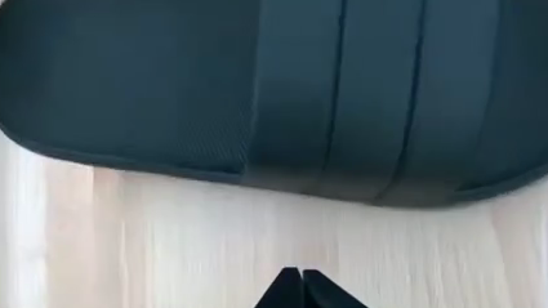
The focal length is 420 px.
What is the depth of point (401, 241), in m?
0.324
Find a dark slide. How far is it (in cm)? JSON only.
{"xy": [381, 89], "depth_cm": 13.2}
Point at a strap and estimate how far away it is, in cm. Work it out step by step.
Position in the image: (301, 17)
Endpoints: (255, 77), (335, 84)
Apparent size = √((335 − 255)² + (84 − 77)²) = 80 px
Physical size ≈ 2.5 cm
Distance from the camera = focal length × physical size ÷ apparent size = 420 × 2.5 ÷ 80 = 13.1 cm
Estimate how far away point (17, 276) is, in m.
0.386
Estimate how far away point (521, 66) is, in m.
0.152
